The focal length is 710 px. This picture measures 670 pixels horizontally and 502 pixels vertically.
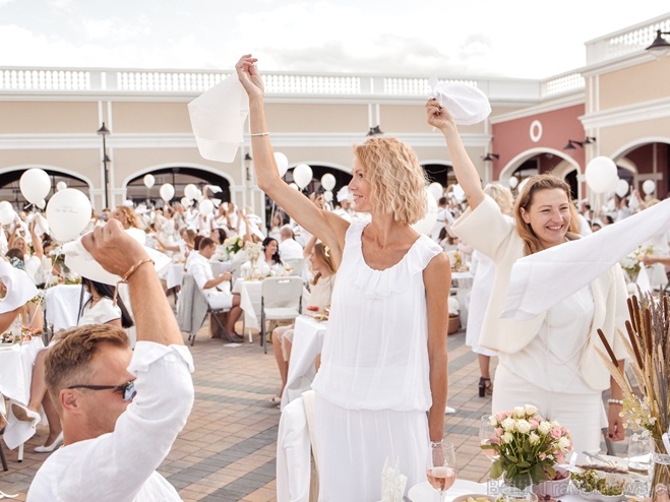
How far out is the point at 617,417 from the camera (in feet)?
8.71

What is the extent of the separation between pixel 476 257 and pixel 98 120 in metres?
18.3

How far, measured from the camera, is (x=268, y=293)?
8.26m

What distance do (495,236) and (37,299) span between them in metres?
4.74

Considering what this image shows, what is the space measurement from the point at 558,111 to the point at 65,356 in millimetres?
22313

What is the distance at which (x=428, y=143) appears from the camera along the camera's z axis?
81.6 ft

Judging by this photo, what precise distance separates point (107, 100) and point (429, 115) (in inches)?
846

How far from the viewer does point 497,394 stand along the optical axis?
271 centimetres

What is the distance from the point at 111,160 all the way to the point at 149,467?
885 inches

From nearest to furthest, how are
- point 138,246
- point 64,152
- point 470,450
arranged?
point 138,246
point 470,450
point 64,152

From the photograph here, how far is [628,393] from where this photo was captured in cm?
182

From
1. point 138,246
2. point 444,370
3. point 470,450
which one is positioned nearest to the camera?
point 138,246

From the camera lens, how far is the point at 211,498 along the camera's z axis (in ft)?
13.5

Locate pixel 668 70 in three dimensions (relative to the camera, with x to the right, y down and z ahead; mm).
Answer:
(7993, -4326, 16948)

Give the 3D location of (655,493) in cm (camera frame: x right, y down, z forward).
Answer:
(78, 59, 171)

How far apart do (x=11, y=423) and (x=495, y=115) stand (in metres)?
22.6

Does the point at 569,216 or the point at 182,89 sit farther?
the point at 182,89

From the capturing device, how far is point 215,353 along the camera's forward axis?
27.7 ft

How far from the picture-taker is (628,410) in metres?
1.82

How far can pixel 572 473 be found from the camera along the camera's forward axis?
2056mm

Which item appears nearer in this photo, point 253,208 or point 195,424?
point 195,424

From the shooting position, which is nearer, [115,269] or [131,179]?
[115,269]

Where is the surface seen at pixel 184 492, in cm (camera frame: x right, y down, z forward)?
(-90, 145, 425)
